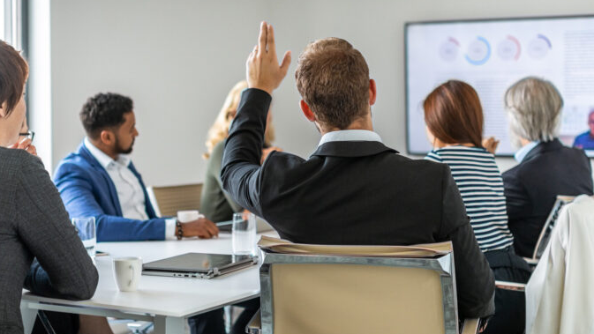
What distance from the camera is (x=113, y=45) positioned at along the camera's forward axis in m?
4.05

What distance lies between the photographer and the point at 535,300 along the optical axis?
208 centimetres

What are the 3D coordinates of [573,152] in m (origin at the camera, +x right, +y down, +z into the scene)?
(1.24, -0.06, 3.11)

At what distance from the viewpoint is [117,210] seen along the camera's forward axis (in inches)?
117

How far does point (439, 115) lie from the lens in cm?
249

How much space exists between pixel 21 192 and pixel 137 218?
1654 millimetres

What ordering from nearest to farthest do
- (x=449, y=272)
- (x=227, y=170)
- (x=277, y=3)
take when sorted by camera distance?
(x=449, y=272), (x=227, y=170), (x=277, y=3)

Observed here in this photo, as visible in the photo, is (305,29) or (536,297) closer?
(536,297)

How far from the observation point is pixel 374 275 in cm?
145

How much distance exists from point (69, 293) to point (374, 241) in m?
0.73

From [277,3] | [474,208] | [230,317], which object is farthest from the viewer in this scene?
[277,3]

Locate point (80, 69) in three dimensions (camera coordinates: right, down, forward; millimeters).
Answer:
(-1186, -537, 3814)

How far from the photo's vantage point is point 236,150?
1.82 meters

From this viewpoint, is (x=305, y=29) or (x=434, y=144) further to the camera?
(x=305, y=29)

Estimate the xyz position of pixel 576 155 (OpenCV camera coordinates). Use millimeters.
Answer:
(1251, -51, 3109)

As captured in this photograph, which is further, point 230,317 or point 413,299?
point 230,317

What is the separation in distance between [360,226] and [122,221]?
1.40 meters

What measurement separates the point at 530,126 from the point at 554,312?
4.15ft

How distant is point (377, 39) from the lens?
5014 mm

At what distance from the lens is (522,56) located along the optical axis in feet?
15.1

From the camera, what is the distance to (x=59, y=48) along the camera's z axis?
3.68 m

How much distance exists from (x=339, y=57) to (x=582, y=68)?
131 inches

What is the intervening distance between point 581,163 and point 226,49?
2.77 m
